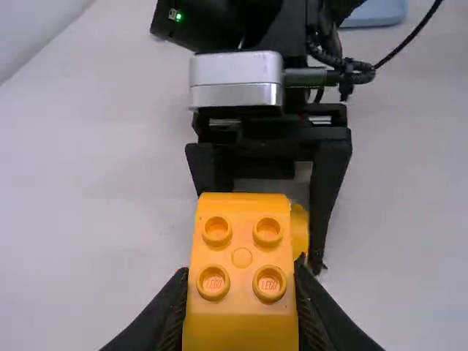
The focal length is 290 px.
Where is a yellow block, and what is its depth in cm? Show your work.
Position in the image: (241, 297)
Endpoints: (189, 272), (293, 272)
Size in pixels = 293 − 189 = 104 px
Actual size ≈ 3.2 cm
Distance from the camera = focal length × actual size / size in pixels = 290 × 3.2 / 104 = 8.9 cm
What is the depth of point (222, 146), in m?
0.194
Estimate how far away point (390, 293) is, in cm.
17.6
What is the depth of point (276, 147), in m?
0.187
